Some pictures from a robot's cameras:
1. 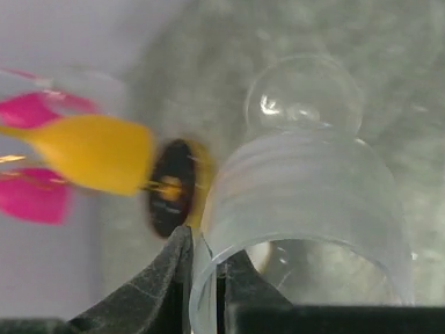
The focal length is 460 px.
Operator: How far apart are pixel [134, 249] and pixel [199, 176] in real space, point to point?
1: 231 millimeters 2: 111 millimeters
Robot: 1: 231 millimeters
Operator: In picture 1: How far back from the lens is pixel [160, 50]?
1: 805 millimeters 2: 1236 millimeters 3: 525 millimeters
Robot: 1: 805 millimeters
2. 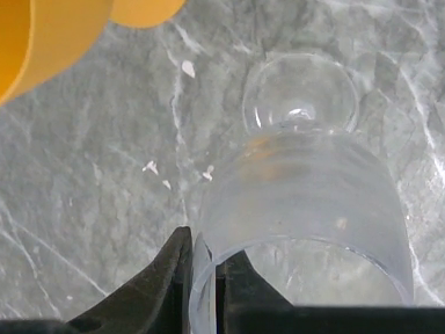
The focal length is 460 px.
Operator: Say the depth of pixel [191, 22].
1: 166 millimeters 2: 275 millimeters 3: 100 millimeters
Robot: 2: 275 millimeters
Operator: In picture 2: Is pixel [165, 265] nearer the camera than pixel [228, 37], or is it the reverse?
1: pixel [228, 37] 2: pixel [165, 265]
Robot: 2: pixel [165, 265]
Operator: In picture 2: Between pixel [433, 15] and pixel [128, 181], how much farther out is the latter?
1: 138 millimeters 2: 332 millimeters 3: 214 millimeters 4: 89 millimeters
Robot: 4: 89 millimeters
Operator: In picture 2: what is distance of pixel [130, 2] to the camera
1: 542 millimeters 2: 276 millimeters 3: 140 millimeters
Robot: 2: 276 millimeters
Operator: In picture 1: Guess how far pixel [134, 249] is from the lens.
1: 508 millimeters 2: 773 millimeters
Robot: 2: 773 millimeters
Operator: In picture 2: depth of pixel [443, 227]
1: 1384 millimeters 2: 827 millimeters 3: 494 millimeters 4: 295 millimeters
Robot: 4: 295 millimeters
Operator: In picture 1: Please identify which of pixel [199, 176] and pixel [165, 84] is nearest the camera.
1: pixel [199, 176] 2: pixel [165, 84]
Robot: 1: pixel [199, 176]
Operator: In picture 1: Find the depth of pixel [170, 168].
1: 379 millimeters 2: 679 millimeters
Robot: 2: 679 millimeters
